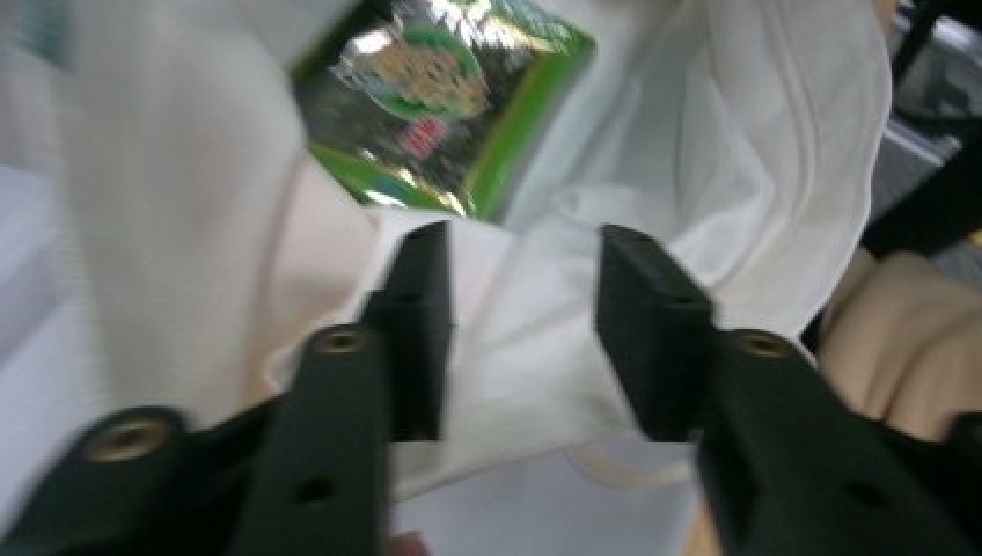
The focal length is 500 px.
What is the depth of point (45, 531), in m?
0.048
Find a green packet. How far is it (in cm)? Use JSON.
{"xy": [427, 86], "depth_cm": 20.8}
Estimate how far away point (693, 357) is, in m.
0.082
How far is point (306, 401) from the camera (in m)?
0.065
